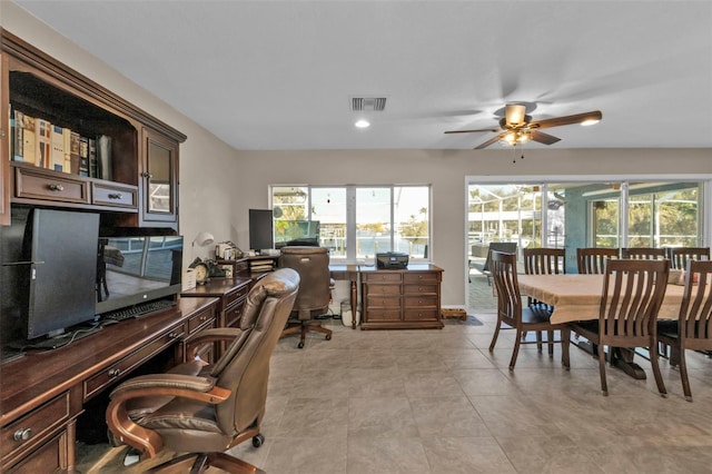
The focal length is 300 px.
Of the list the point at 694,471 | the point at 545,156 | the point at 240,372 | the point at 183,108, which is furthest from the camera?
the point at 545,156

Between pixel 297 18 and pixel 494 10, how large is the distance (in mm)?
1082

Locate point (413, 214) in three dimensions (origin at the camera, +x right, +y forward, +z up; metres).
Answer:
(0.90, 4.74, 0.36)

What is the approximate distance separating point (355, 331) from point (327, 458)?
2.20 meters

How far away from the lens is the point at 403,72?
89.6 inches

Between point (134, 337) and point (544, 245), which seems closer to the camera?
point (134, 337)

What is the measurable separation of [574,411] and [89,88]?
3.56 m

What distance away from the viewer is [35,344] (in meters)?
1.33

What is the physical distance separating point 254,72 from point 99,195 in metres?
1.36

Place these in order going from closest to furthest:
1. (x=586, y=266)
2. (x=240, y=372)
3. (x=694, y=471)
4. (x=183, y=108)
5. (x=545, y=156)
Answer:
1. (x=240, y=372)
2. (x=694, y=471)
3. (x=183, y=108)
4. (x=586, y=266)
5. (x=545, y=156)

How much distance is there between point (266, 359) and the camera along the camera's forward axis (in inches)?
58.2

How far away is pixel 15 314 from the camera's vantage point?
50.8 inches

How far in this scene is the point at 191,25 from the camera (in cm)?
174

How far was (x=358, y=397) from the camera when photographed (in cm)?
234

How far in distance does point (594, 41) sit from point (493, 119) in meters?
1.34

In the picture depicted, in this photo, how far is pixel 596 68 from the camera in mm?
2223

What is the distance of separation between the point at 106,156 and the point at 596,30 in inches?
119

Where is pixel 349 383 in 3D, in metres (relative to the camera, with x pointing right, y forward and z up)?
(-0.05, 2.57, -1.25)

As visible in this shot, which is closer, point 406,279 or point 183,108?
point 183,108

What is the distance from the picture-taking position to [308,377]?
2670 millimetres

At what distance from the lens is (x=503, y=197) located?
187 inches

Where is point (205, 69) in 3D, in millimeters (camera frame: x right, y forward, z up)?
(-1111, 2225, 1234)
